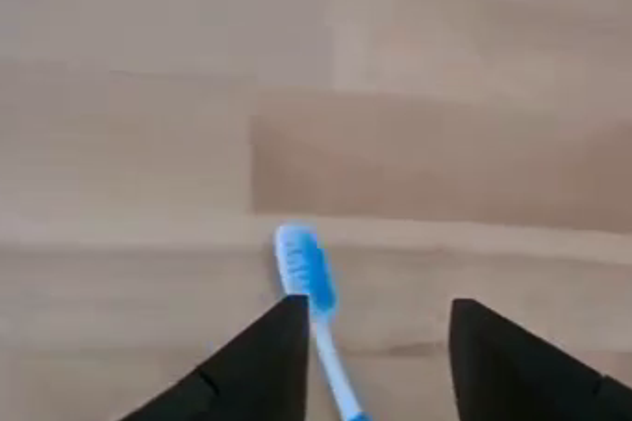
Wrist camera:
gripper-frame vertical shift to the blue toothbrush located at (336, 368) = Down by 5.8 cm
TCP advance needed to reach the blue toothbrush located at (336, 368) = 7.1 cm
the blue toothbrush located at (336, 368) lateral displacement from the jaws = Left by 0.6 cm
